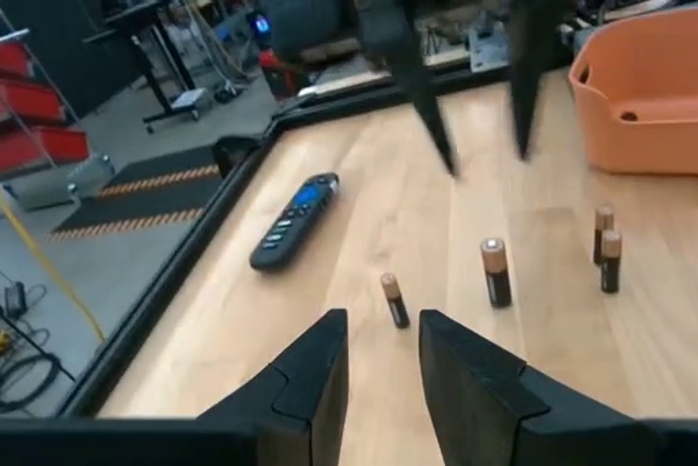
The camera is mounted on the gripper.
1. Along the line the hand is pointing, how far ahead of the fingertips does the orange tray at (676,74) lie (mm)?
308
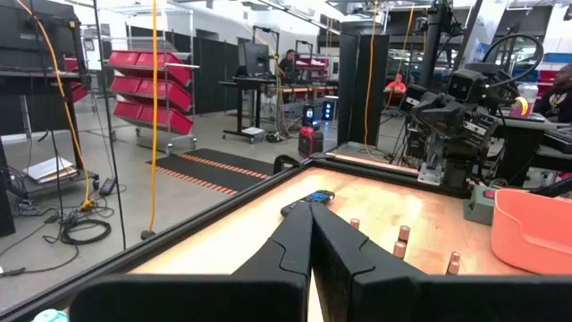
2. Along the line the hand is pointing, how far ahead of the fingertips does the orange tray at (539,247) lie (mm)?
217
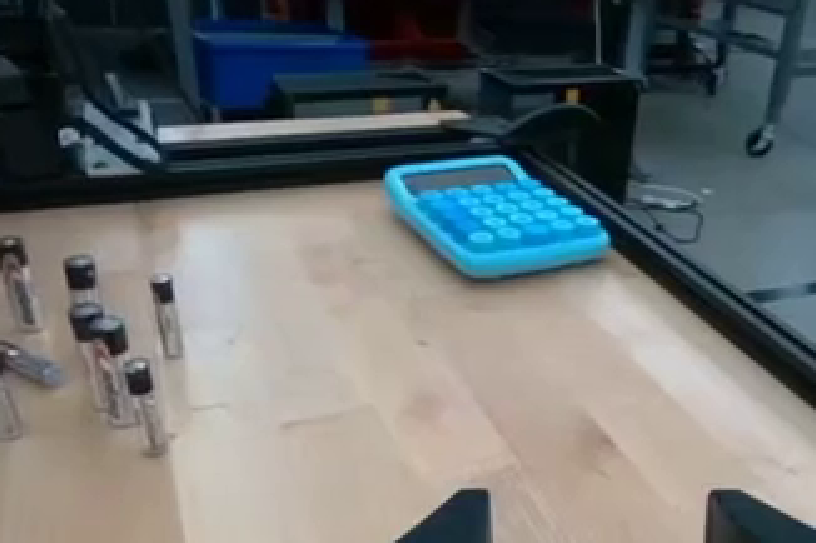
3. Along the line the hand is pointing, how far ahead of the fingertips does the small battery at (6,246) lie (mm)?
304
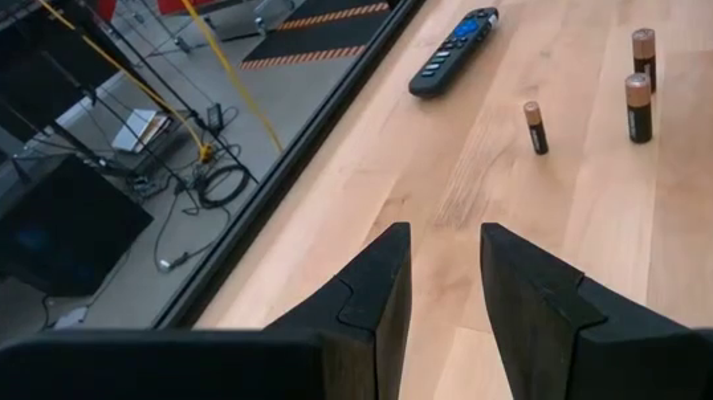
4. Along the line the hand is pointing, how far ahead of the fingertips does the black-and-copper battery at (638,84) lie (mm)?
161
